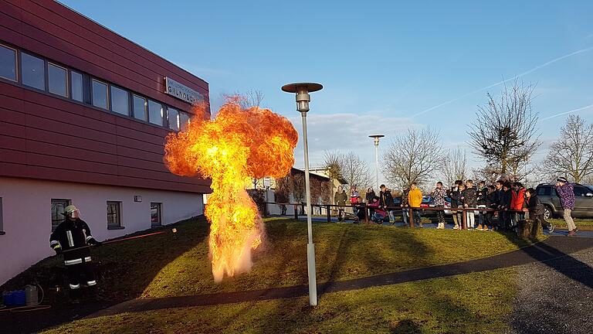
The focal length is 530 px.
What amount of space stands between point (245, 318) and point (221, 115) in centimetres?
502

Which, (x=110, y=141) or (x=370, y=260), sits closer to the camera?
(x=370, y=260)

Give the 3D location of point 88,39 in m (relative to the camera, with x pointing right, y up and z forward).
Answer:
(-6.98, 4.29, 17.92)

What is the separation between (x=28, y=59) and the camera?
15125mm

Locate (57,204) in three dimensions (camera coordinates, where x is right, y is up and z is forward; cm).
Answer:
(-725, -114, 1619)

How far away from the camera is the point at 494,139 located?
82.4ft

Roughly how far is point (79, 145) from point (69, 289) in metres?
5.84

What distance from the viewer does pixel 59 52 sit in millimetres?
16297

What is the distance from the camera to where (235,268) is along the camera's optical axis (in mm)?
12906

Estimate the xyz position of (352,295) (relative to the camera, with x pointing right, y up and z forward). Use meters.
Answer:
(1.03, -2.38, 9.87)

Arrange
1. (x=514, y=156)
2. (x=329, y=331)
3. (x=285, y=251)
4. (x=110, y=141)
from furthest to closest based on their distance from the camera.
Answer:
(x=514, y=156) > (x=110, y=141) > (x=285, y=251) > (x=329, y=331)

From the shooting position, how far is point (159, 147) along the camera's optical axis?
21938 millimetres

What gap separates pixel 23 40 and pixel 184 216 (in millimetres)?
11551

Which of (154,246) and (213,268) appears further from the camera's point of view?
(154,246)

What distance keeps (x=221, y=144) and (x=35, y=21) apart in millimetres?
7638

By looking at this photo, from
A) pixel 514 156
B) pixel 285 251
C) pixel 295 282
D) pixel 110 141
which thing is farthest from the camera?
pixel 514 156

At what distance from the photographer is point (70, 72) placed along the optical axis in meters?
16.9

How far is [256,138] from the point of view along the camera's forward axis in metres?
12.3

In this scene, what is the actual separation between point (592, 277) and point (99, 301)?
10.2 metres

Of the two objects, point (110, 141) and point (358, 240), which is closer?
point (358, 240)

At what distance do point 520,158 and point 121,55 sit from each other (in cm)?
1798

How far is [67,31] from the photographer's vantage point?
55.2 ft

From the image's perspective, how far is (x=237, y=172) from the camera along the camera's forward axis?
12.4m
